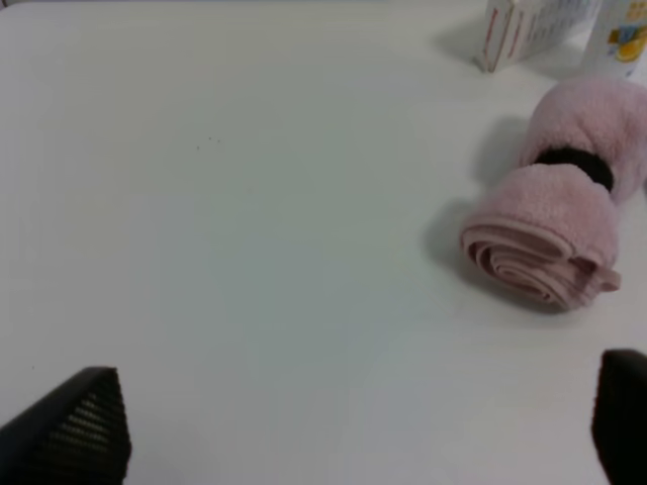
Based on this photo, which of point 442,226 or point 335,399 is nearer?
point 335,399

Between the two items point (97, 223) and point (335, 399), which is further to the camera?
point (97, 223)

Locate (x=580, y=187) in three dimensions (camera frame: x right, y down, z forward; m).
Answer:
(0.162, -0.032, 0.388)

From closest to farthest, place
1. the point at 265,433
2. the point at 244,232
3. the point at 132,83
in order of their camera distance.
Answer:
1. the point at 265,433
2. the point at 244,232
3. the point at 132,83

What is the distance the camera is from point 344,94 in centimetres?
55.3

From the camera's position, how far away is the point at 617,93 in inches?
16.77

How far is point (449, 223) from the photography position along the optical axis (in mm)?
465

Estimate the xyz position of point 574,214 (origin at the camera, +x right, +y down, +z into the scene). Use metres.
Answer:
(0.154, -0.014, 0.377)

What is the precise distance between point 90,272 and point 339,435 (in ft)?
0.683

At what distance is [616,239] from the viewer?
0.390 metres

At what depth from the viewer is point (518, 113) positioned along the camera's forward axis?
21.10 inches

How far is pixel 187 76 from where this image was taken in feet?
1.865

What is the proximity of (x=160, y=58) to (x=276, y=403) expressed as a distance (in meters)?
0.363

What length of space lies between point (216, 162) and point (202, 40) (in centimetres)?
16.1

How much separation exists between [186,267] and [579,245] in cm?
26.0

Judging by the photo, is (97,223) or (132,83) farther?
(132,83)

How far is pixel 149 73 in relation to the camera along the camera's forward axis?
57.1cm

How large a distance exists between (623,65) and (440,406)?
0.347 metres

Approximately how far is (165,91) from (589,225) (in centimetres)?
37.4

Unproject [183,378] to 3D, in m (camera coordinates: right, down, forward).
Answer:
(-0.086, 0.087, 0.384)

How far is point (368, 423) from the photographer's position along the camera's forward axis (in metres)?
0.367

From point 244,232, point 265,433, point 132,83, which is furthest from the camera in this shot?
point 132,83

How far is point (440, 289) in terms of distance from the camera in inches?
16.85
